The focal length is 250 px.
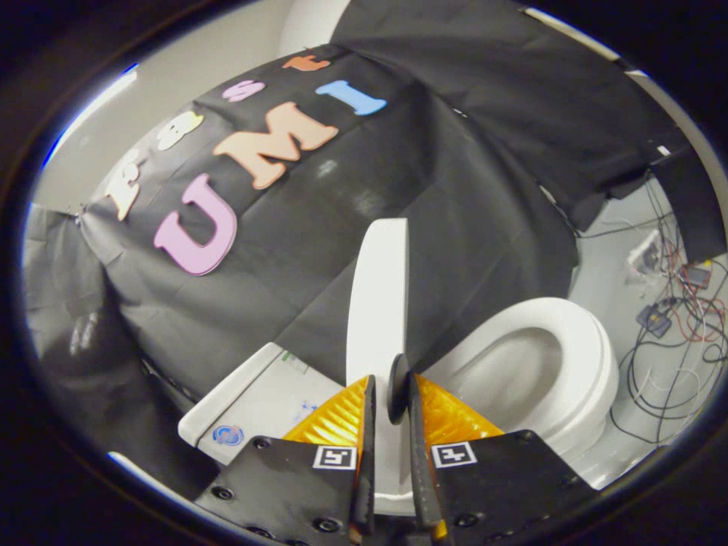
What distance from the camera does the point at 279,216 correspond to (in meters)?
0.668

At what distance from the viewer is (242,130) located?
638 millimetres

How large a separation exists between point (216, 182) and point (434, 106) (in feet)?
2.882

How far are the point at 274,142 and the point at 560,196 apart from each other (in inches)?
42.71

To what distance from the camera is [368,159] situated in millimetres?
709

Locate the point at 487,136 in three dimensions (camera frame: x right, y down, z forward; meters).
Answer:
(0.479, -0.655, 0.775)

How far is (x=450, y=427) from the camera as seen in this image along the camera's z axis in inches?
3.20

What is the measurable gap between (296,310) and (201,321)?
0.319 meters

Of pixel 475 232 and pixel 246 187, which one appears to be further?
pixel 475 232

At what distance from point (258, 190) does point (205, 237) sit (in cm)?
22.9

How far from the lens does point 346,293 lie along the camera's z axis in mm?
680

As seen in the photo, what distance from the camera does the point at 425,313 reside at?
68.7 cm

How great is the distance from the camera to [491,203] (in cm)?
75.1

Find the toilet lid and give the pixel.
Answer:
(377, 300)

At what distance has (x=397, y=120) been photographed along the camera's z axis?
736 millimetres

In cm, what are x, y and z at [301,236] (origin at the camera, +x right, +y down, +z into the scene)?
(-17.6, -11.5, 67.4)

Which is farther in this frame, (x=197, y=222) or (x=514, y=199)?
(x=514, y=199)
